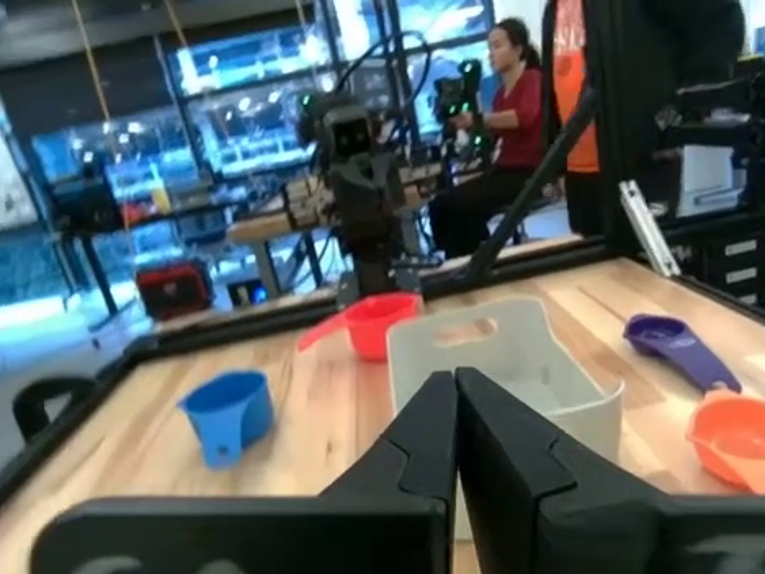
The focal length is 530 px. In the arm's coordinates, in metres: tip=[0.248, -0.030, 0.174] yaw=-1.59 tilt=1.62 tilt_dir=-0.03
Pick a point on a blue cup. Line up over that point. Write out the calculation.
Blue cup: at (242, 424)
Going straight down, the gripper lands: below the image
Offset right in the image ≈ -0.185 m
Offset up in the image ≈ 0.314 m
Image right, in the arm's axes = (cos(yaw), sin(yaw)) = (cos(-1.59), sin(-1.59)) = (-0.019, -1.000)
Image up, in the arm's axes = (-sin(yaw), cos(yaw)) = (1.000, -0.019)
Move = offset right × image right + offset up × image up = -0.185 × (-0.019, -1.000) + 0.314 × (1.000, -0.019) = (0.318, 0.179) m
Goal = tip + move = (0.248, -0.030) + (0.318, 0.179) = (0.566, 0.149) m
Length of the move = √(0.318² + 0.179²) = 0.365 m
Lined up before the move (within 0.02 m)? 0.365 ≥ 0.02, so no
